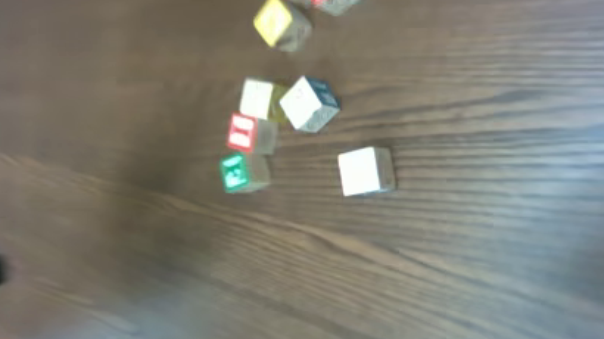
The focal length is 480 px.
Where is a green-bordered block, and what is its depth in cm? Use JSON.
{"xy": [243, 168], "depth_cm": 40.7}
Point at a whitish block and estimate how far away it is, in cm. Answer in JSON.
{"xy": [366, 164], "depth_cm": 33.7}
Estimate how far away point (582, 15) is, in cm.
28.2
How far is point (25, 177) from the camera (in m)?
0.718
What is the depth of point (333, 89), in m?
0.388
